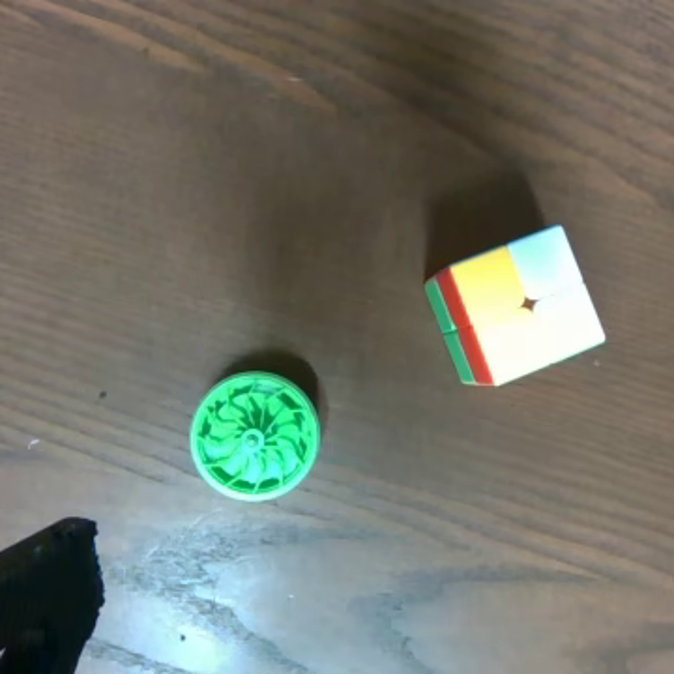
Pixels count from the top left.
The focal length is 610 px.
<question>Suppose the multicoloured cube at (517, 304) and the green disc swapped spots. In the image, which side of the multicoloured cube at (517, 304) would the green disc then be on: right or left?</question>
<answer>right</answer>
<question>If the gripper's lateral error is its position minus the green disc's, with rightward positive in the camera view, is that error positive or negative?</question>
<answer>positive</answer>
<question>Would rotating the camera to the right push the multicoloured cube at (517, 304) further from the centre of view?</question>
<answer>no</answer>
